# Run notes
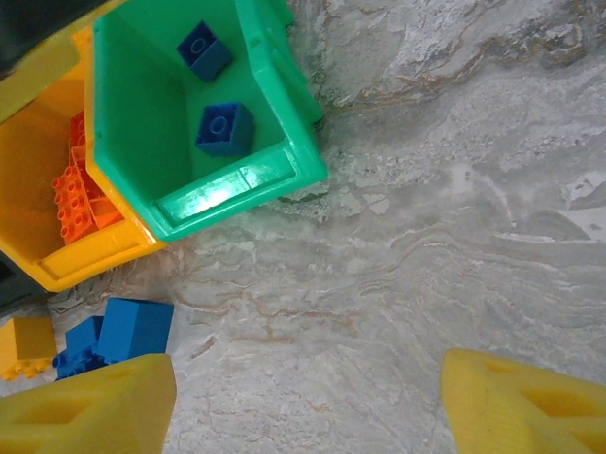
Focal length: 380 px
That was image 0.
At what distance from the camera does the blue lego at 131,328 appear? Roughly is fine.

about 25 centimeters

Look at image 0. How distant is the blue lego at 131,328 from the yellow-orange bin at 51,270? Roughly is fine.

about 9 centimeters

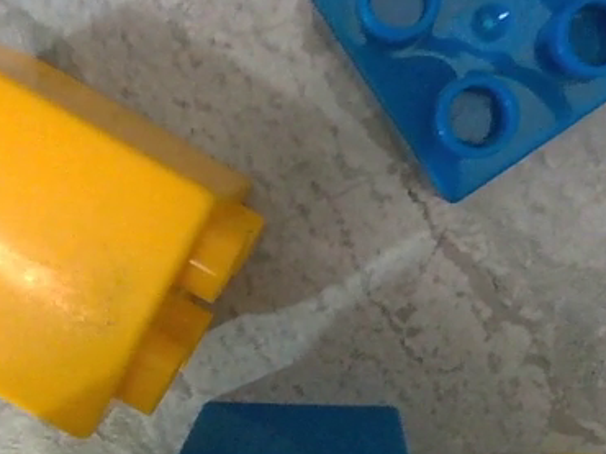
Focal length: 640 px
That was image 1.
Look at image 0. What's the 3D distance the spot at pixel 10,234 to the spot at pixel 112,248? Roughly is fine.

about 8 centimeters

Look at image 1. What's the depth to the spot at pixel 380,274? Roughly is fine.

about 10 centimeters

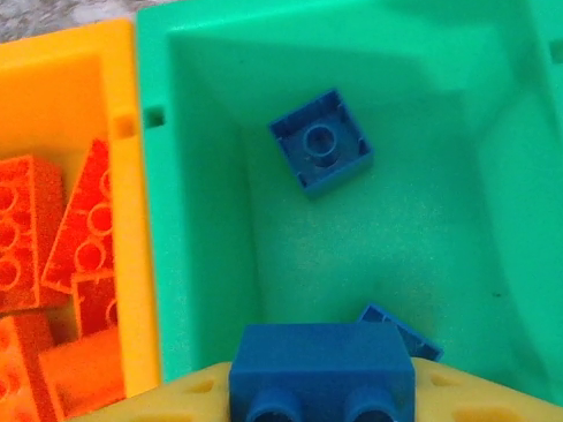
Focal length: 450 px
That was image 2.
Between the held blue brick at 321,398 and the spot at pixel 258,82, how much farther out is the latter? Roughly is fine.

about 9 centimeters

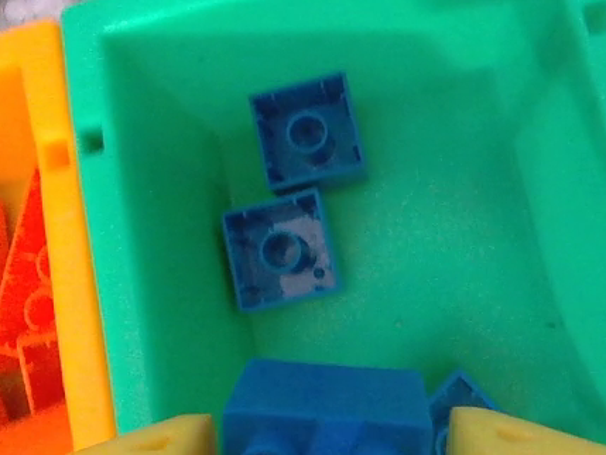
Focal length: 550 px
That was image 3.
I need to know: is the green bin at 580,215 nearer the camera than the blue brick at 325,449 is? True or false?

false

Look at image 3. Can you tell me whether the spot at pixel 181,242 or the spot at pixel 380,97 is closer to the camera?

the spot at pixel 181,242

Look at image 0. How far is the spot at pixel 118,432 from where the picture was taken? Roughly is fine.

about 7 centimeters

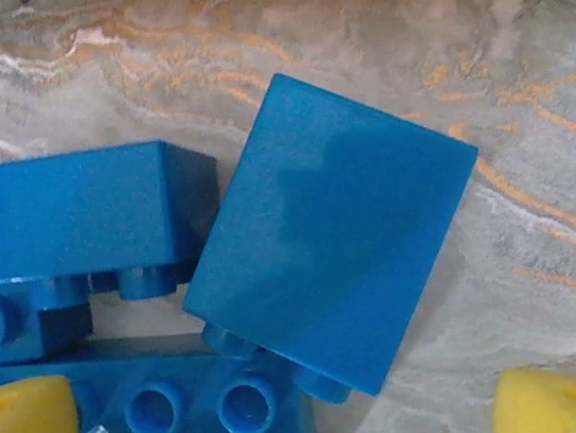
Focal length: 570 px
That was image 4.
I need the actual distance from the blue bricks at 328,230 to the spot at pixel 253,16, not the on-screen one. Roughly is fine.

about 6 centimeters

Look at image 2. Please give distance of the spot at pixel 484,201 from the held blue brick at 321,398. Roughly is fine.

about 13 centimeters

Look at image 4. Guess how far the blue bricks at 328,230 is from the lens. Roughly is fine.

about 8 centimeters

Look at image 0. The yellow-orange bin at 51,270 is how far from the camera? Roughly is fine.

about 28 centimeters

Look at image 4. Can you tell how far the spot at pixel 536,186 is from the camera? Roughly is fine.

about 11 centimeters

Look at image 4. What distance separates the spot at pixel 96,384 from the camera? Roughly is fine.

about 10 centimeters

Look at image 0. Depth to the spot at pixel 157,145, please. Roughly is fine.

about 26 centimeters

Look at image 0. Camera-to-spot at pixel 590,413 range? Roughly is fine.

about 6 centimeters

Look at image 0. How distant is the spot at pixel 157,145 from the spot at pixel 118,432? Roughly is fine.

about 22 centimeters

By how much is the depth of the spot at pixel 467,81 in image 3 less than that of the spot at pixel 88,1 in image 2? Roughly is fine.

5 centimeters

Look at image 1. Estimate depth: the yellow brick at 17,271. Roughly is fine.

about 7 centimeters

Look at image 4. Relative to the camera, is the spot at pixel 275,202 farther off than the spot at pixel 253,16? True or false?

false

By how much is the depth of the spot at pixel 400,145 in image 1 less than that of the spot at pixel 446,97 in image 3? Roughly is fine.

9 centimeters

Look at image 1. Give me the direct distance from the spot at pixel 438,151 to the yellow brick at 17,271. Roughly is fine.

about 5 centimeters

